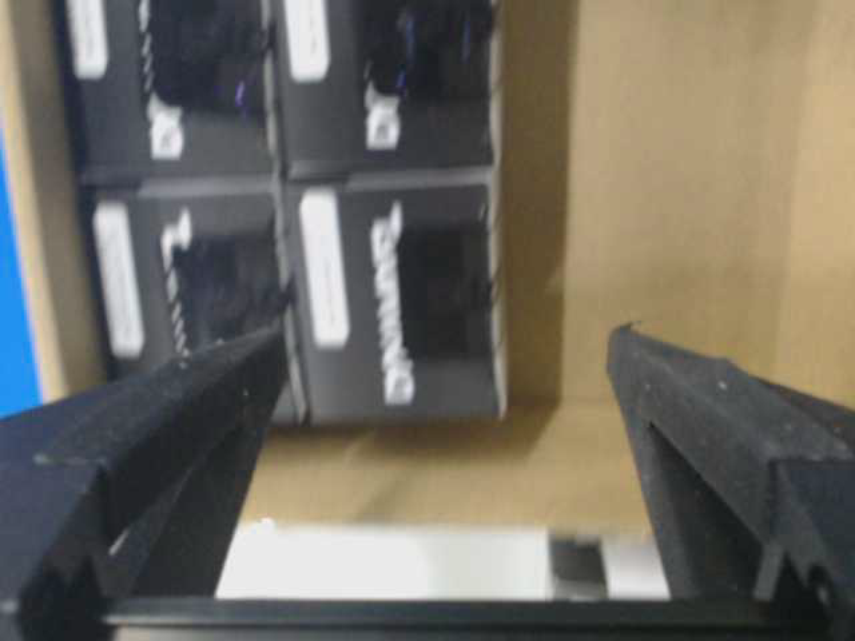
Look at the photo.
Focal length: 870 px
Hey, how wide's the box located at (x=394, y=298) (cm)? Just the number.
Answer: 4.8
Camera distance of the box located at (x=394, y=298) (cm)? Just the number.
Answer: 20.3
